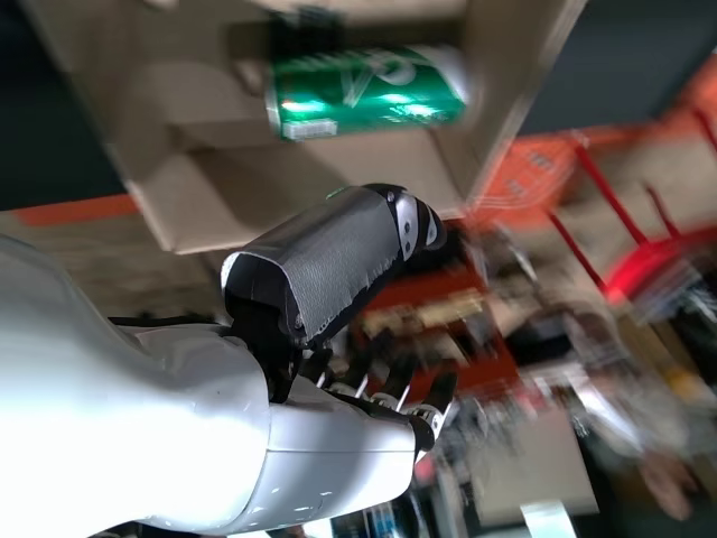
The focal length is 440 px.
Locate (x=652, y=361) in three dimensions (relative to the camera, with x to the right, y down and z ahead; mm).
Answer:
(2347, 728, 3512)

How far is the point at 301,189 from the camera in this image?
1.099 ft

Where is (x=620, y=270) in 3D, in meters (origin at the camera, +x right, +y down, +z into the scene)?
(0.998, -0.004, 1.686)

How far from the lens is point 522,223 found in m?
2.22

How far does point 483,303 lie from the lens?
1551 mm

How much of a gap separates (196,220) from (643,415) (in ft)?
7.65

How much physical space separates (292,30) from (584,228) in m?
2.50

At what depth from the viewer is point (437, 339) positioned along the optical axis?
68.53 inches

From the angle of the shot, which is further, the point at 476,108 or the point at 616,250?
the point at 616,250

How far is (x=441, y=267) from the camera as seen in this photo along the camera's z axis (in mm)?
1578

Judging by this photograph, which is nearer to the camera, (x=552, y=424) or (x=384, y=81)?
(x=384, y=81)

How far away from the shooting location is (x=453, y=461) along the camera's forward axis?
5.921 feet

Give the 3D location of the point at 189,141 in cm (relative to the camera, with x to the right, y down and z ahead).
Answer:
(-12.9, -9.7, 32.5)

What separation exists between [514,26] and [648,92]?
0.24 metres

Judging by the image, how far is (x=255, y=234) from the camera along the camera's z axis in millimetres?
313

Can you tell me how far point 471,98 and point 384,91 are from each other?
6.7cm

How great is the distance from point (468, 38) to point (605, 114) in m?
0.20

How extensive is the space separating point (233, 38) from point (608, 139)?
1.98 meters

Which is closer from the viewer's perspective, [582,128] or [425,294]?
[582,128]

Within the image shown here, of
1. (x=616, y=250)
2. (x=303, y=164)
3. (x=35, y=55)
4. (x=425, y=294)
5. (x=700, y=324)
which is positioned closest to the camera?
(x=35, y=55)

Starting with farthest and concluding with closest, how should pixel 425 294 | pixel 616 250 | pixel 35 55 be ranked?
1. pixel 616 250
2. pixel 425 294
3. pixel 35 55

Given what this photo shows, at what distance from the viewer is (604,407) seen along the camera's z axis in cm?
208.1

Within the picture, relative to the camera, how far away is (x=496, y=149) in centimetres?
28.8
